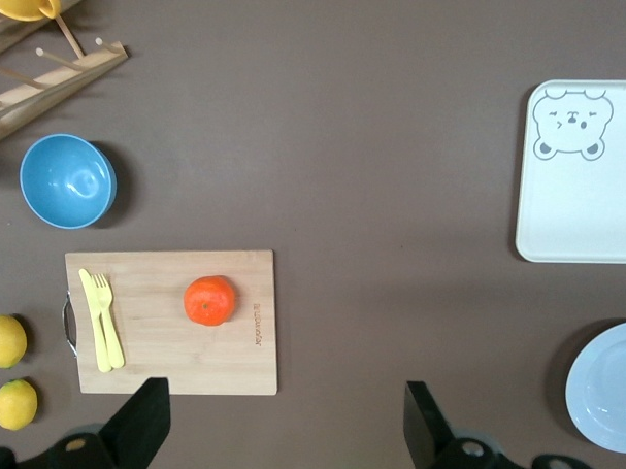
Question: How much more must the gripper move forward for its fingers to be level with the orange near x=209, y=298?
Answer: 40.8 cm.

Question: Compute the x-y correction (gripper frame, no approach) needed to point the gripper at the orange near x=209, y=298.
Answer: 13.8 cm to the left and 4.1 cm down.

